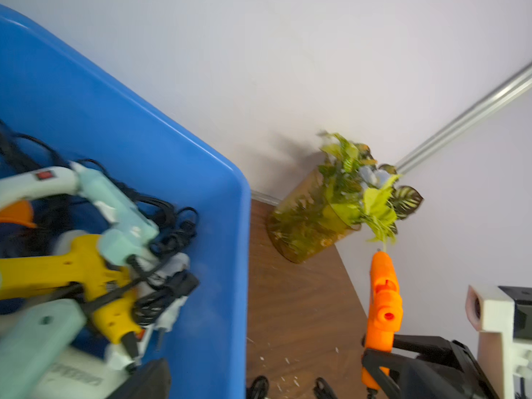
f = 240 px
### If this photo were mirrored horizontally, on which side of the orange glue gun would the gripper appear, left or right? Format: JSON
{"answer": "right"}

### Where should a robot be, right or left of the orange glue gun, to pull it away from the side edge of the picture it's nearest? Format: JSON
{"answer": "left"}

